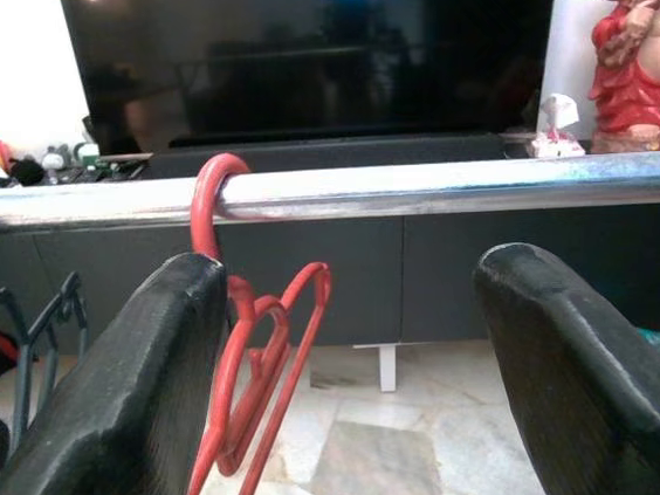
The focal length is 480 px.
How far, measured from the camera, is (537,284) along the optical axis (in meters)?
0.079

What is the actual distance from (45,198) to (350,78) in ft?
2.983

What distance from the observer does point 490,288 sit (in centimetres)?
9.3

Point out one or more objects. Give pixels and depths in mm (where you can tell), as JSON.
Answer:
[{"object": "shiny metal rail", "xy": [435, 185], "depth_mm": 225}, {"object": "red plastic hanger", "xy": [252, 368]}]

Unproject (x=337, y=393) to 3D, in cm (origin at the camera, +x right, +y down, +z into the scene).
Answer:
(1.8, 36.2, 118.7)

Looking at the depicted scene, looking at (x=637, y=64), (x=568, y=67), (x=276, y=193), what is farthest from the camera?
(x=568, y=67)

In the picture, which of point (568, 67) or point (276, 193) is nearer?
point (276, 193)

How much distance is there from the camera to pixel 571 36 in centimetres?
110.2

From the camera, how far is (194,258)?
9.4 cm

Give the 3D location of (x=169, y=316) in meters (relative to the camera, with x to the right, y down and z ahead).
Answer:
(-0.024, 0.010, 0.071)

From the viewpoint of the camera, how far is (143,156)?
1.125m

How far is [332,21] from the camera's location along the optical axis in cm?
98.9

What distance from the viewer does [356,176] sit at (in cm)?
22.7

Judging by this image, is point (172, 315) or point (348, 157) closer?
point (172, 315)

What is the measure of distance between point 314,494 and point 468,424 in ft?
1.257

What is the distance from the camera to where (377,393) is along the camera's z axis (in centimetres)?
118.2

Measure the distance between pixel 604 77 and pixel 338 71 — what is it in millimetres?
568

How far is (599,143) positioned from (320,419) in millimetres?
898
